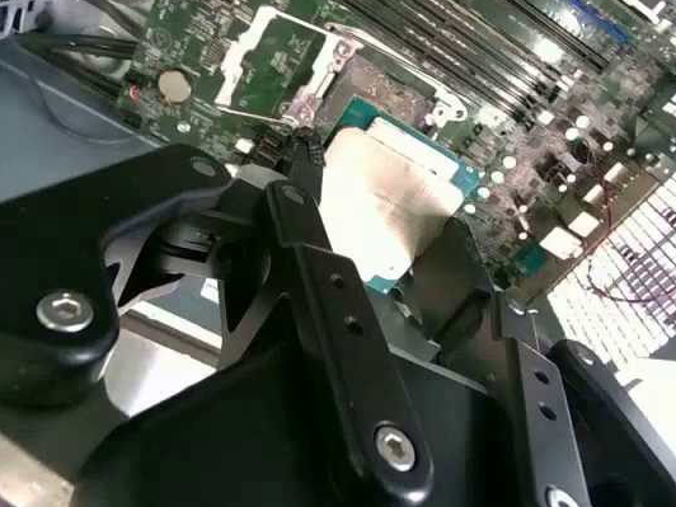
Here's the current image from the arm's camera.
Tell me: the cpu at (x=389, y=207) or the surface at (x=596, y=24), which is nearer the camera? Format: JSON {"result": "cpu at (x=389, y=207)"}
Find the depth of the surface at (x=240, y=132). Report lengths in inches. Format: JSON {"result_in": 12.6}
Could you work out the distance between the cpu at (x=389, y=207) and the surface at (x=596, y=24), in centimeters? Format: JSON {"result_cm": 21.7}
